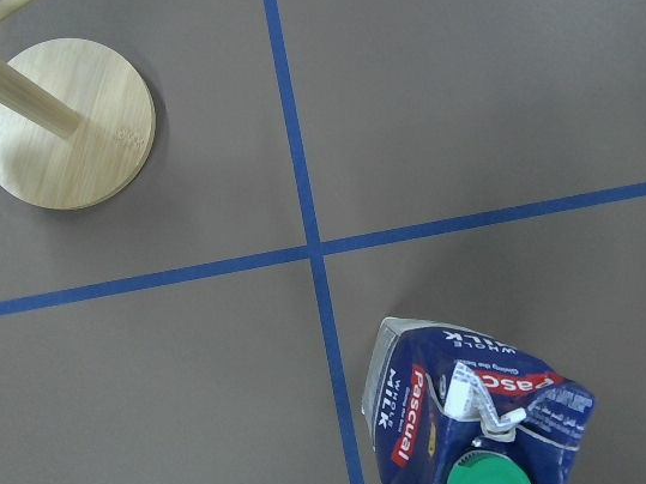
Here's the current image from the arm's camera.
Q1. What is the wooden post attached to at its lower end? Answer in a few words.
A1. A round wooden base

Q2. How far off is the wooden stand @ (x=67, y=121) from whoever took this picture? I need it in centimeters.
A2. Close to 39.9 centimeters.

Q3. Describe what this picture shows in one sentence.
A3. A dark blue milk carton and a wooden stand sit on a grey surface marked with crossing blue lines.

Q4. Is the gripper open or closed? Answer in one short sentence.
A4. No gripper is visible, so it can't be told.

